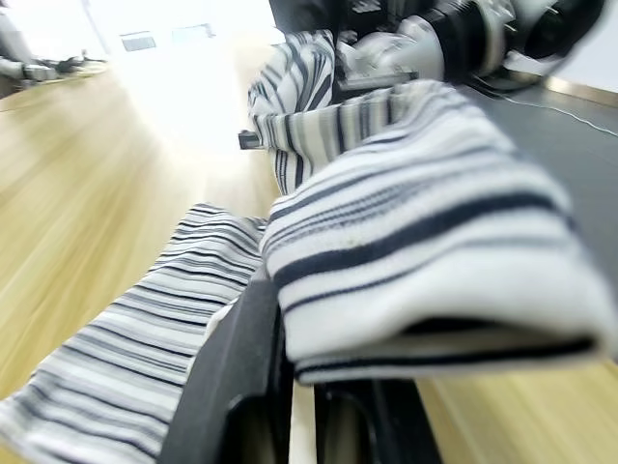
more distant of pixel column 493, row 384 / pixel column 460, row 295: Pixel column 493, row 384.
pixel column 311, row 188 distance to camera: 7.3 cm.
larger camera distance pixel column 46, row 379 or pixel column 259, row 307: Pixel column 46, row 379.
